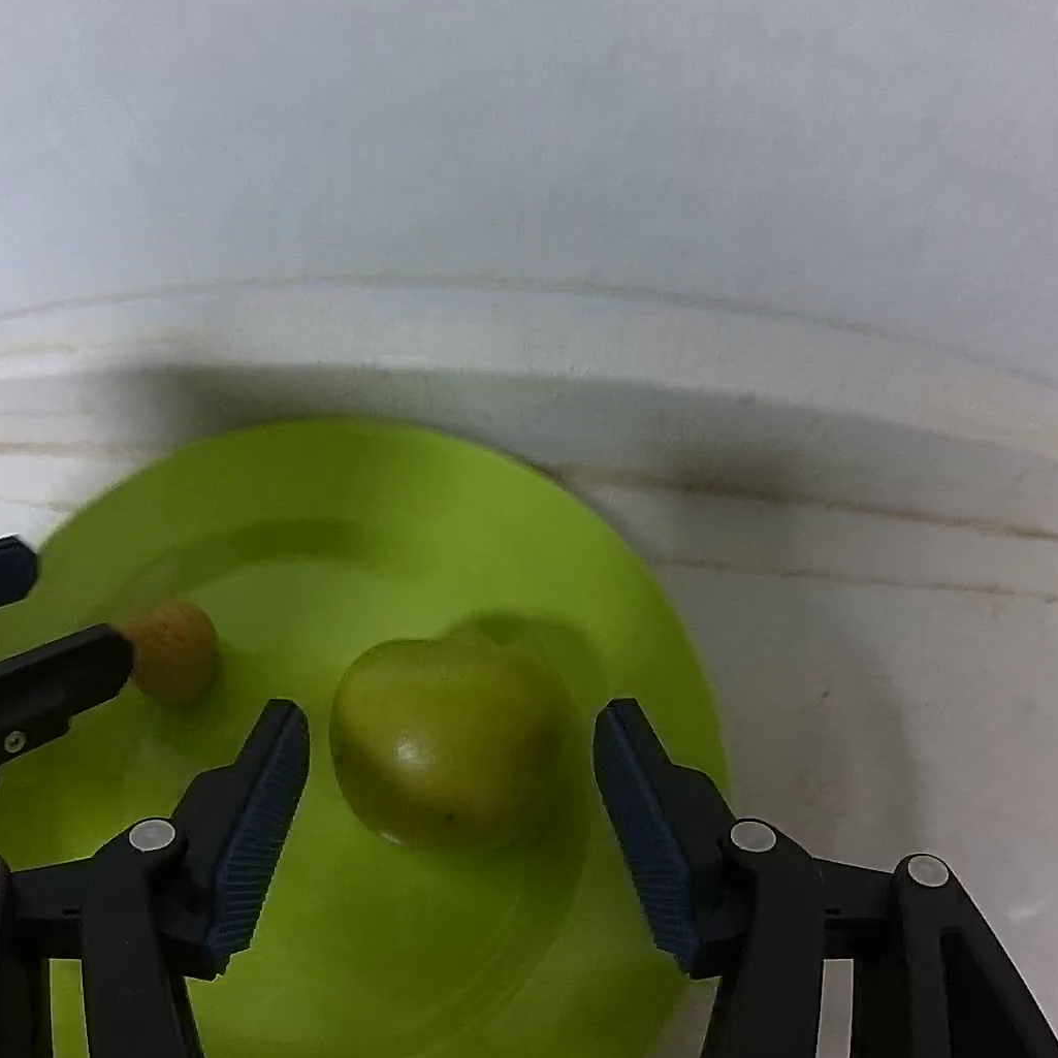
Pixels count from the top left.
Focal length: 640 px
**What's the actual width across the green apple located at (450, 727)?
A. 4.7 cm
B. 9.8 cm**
A. 4.7 cm

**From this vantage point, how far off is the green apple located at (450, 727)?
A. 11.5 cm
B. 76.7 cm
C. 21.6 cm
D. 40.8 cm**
A. 11.5 cm

